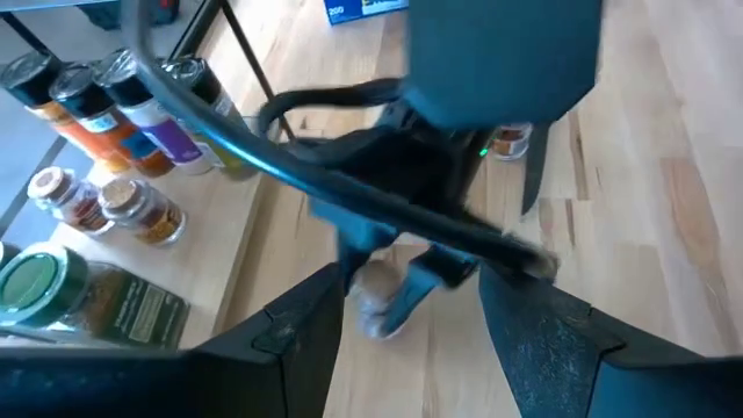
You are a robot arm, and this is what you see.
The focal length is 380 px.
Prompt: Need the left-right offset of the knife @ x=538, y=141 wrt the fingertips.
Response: Probably 145 millimeters to the right.

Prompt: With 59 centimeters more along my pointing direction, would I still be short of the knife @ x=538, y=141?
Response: no

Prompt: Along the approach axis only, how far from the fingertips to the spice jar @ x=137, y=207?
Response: 172 millimeters forward.

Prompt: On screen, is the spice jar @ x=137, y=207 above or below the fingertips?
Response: In the photo, the spice jar @ x=137, y=207 is above the fingertips.

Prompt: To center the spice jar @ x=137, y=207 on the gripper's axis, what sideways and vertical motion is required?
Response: Move the gripper 191 millimeters to the left and 38 millimeters down.

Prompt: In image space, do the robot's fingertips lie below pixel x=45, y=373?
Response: No.

